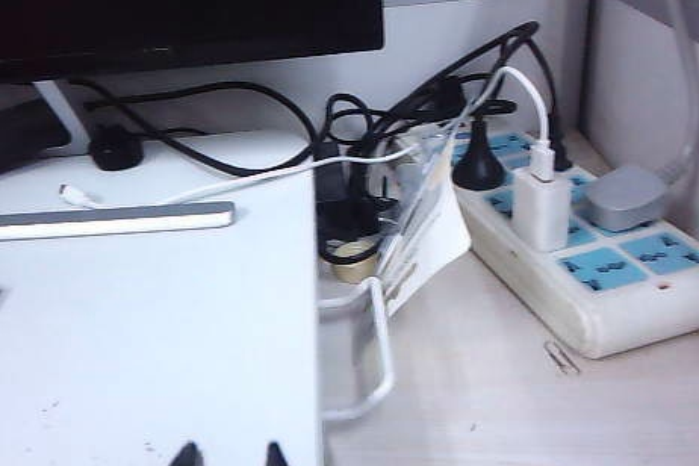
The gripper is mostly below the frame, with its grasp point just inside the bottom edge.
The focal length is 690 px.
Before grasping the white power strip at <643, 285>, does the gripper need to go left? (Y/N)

N

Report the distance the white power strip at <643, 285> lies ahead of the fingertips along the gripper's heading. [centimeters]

Approximately 22.5 cm.

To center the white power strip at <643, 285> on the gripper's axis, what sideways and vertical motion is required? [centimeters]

Right by 18.6 cm, down by 15.1 cm.

